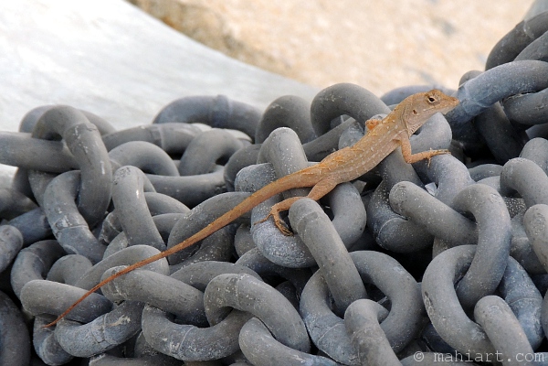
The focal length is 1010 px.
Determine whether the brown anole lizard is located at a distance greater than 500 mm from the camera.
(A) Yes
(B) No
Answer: (B) No
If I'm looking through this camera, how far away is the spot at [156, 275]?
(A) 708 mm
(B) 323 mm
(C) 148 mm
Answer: (B) 323 mm
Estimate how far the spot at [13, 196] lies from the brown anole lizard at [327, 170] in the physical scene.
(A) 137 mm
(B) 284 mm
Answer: (A) 137 mm
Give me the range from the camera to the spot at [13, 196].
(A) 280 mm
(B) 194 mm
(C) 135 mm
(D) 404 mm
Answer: (D) 404 mm
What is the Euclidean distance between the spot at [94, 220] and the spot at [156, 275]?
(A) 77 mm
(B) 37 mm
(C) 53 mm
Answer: (A) 77 mm
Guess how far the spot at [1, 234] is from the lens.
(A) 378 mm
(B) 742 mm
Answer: (A) 378 mm
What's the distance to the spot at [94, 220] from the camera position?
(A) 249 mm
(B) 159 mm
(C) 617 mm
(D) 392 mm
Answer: (D) 392 mm
